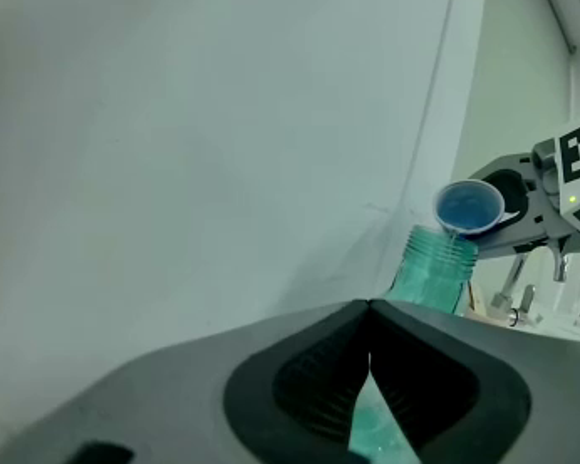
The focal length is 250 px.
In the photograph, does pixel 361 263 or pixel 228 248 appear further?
pixel 361 263

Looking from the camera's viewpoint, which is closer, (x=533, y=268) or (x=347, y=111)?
(x=347, y=111)

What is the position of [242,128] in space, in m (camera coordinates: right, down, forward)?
(-0.047, -0.092, 0.224)

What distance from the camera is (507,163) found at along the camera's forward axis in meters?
0.198

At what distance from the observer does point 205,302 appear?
261 mm

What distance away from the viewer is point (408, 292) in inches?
7.77

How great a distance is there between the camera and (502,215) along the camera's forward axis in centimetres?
18.4

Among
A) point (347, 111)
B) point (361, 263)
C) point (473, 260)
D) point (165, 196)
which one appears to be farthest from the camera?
point (361, 263)

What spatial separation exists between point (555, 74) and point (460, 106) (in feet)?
4.607

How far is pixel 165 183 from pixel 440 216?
0.268 meters

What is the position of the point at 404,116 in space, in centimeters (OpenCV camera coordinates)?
(14.2, -14.7, 27.5)

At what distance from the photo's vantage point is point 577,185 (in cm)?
10.3

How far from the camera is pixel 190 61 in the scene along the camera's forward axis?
19.1 cm

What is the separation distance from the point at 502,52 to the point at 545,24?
838 millimetres

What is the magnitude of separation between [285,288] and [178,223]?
0.128 metres

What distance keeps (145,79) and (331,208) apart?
8.57 inches

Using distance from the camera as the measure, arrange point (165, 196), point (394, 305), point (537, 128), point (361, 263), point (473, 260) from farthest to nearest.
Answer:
point (537, 128) → point (361, 263) → point (165, 196) → point (473, 260) → point (394, 305)

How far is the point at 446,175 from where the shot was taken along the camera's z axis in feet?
1.076

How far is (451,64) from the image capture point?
274mm

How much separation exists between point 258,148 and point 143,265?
150 millimetres

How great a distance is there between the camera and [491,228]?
7.72 inches

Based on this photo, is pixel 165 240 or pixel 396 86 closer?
pixel 165 240

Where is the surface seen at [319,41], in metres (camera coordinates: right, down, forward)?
(0.020, -0.196, 0.216)
